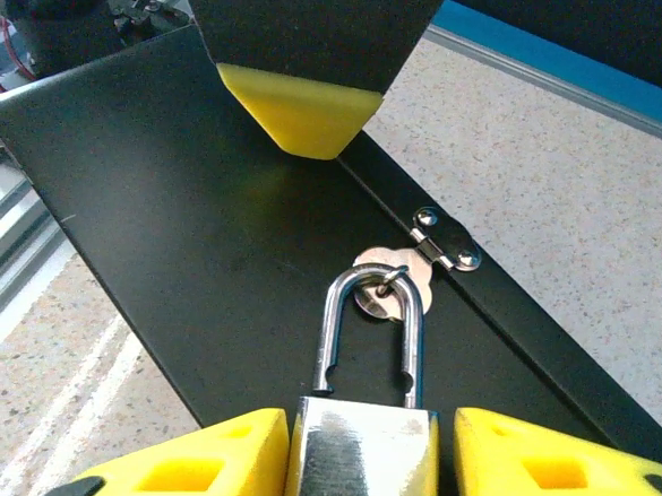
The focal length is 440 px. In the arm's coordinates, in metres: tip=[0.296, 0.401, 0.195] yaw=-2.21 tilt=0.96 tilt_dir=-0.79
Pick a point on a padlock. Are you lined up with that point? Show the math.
Padlock: pixel (364, 471)
Going straight down, the gripper lands at: (370, 430)
Offset right in the picture ≈ -0.003 m
Offset up in the picture ≈ -0.009 m
Picture right, in the arm's axes = (cos(yaw), sin(yaw)) = (cos(-2.21), sin(-2.21)) = (-0.597, -0.803)
Picture up, in the arm's axes = (-sin(yaw), cos(yaw)) = (0.803, -0.597)
Move = offset right * picture right + offset up * picture up = -0.003 * (-0.597, -0.803) + (-0.009) * (0.803, -0.597) = (-0.005, 0.008) m
Target = tip + move = (0.296, 0.401) + (-0.005, 0.008) = (0.291, 0.409) m
Length of the move = sqrt((-0.005)^2 + 0.008^2) = 0.009 m
Lined up (within 0.02 m)? 0.009 < 0.02, so yes
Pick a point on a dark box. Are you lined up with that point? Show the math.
Dark box: pixel (171, 207)
Going straight down, the gripper lands at: (370, 430)
Offset right in the picture ≈ -0.051 m
Offset up in the picture ≈ 0.055 m
Picture right, in the arm's axes = (cos(yaw), sin(yaw)) = (cos(-2.21), sin(-2.21)) = (-0.597, -0.803)
Picture up, in the arm's axes = (-sin(yaw), cos(yaw)) = (0.803, -0.597)
Move = offset right * picture right + offset up * picture up = -0.051 * (-0.597, -0.803) + 0.055 * (0.803, -0.597) = (0.075, 0.008) m
Target = tip + move = (0.296, 0.401) + (0.075, 0.008) = (0.371, 0.409) m
Length of the move = sqrt(0.075^2 + 0.008^2) = 0.075 m
Lined up (within 0.02 m)? 0.075 >= 0.02, so no
